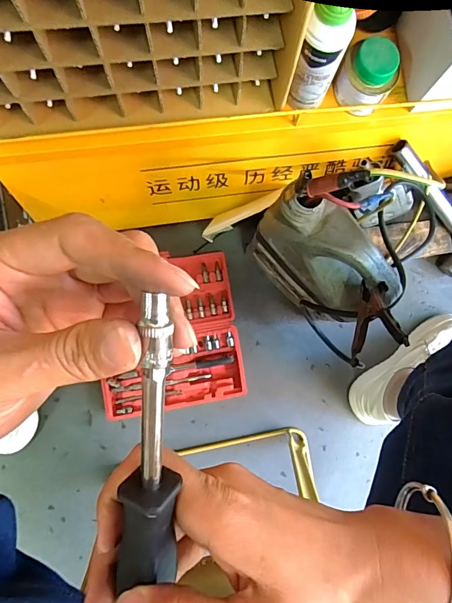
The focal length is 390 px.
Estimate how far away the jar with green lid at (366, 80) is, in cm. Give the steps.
Edge pixels: (387, 37), (348, 112)
True size ≈ 10.1 cm
Size in pixels = √((387 - 348)² + (112 - 37)²) = 85 px
Depth = focal length × true size / size in pixels = 390 × 10.1 / 85 = 46.3 cm
